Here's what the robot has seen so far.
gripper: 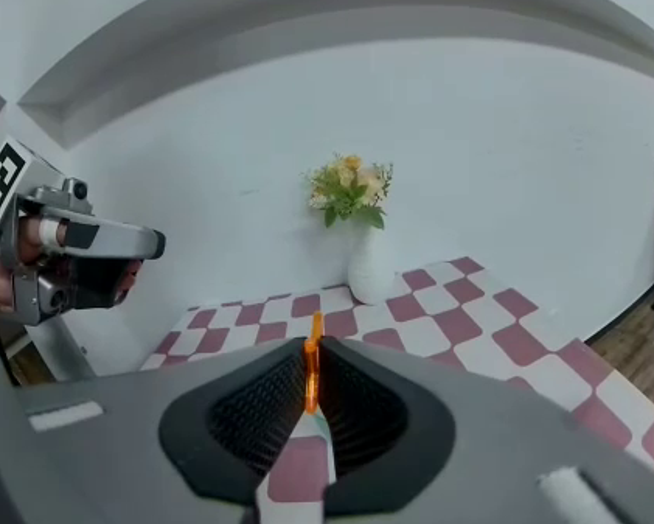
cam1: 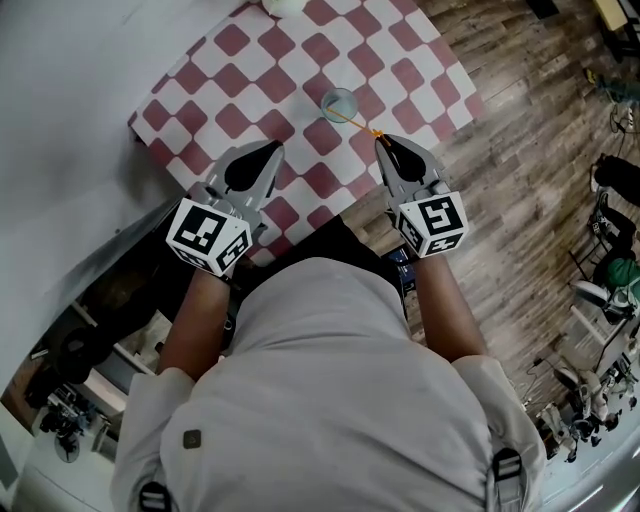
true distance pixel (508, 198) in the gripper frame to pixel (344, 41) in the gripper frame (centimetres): 59.1
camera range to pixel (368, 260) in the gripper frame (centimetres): 47.5
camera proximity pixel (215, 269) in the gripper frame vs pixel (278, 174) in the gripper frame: pixel (278, 174) in the gripper frame
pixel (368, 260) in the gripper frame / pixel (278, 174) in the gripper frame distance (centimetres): 28.1
